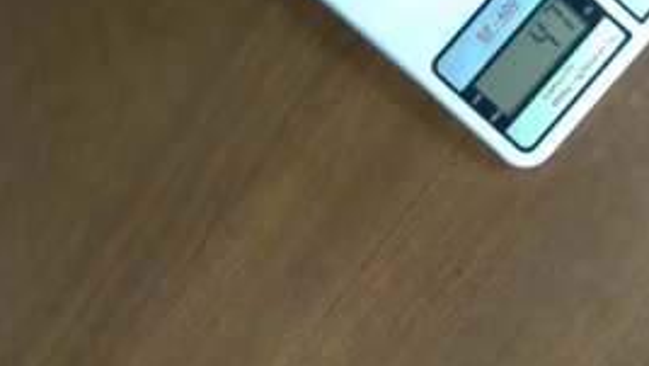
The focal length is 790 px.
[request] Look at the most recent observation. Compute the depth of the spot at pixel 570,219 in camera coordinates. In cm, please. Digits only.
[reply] 33.1
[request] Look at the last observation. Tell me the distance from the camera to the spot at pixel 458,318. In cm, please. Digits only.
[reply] 33.7
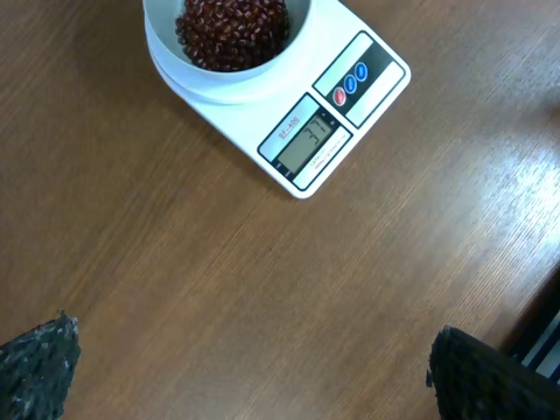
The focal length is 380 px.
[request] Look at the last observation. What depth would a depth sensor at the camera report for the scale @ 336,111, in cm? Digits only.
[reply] 33.3
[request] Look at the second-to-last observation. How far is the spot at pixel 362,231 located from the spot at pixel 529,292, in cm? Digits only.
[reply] 7.7
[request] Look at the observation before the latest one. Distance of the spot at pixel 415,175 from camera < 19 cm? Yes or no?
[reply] No
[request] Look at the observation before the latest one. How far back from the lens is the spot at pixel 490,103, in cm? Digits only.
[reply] 32.1
